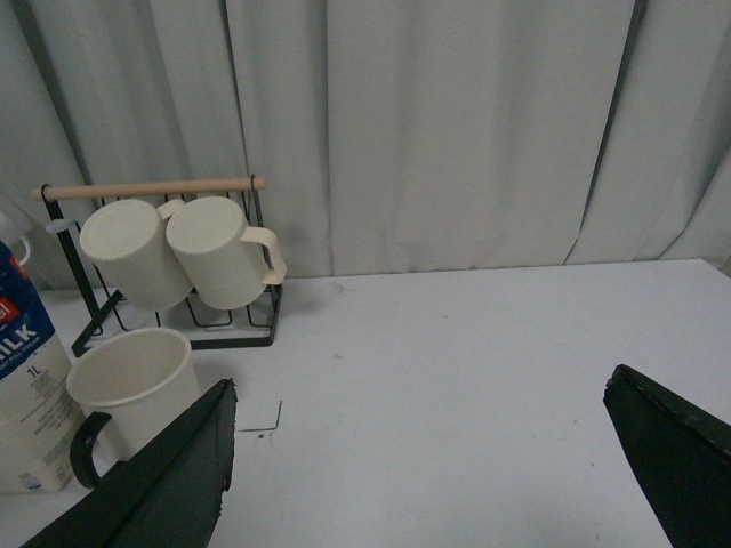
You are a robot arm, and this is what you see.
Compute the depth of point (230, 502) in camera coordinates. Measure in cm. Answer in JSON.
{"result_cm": 35.7}
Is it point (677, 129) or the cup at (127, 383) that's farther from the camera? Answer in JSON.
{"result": "point (677, 129)"}
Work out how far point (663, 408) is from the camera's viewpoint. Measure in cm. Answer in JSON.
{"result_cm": 8.2}
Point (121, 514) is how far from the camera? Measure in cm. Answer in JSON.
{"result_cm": 6.3}
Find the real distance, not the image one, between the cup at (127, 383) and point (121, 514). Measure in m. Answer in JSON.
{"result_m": 0.391}
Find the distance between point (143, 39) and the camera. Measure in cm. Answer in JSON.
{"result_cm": 44.9}
